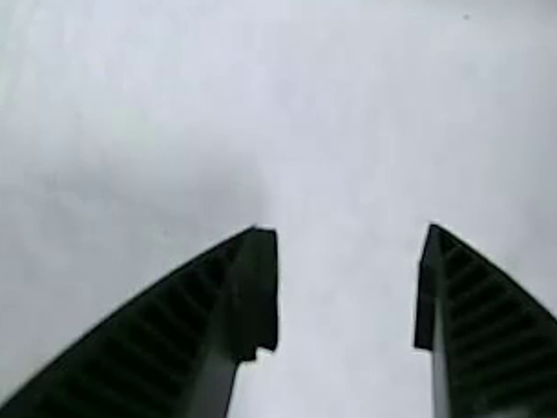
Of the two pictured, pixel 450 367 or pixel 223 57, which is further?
pixel 223 57

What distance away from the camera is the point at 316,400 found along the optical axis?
0.169 meters

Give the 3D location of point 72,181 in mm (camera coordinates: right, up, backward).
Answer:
(-44, 6, -179)

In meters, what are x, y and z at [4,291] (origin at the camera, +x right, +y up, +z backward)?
(-0.056, -0.017, -0.174)

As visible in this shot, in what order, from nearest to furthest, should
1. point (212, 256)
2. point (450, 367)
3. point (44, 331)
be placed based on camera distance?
point (450, 367)
point (212, 256)
point (44, 331)

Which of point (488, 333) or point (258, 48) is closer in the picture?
point (488, 333)

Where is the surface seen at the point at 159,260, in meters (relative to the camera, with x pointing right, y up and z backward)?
(-0.025, -0.011, -0.175)

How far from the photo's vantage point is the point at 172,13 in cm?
18.7

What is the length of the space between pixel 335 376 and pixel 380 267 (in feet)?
0.079

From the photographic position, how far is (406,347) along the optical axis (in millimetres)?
171

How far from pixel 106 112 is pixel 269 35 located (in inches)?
1.58

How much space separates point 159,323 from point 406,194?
80 millimetres

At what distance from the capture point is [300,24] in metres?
0.187

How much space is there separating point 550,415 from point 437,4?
0.120m

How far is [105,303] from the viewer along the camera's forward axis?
0.568ft

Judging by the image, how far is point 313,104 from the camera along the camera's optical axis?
183 millimetres

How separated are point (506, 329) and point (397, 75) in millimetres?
90

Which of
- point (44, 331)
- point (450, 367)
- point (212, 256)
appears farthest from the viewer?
point (44, 331)

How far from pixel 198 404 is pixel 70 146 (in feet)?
0.307

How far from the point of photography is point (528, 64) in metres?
0.185

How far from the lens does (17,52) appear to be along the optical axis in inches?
7.30

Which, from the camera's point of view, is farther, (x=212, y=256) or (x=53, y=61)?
(x=53, y=61)

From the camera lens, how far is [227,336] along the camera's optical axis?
0.119m
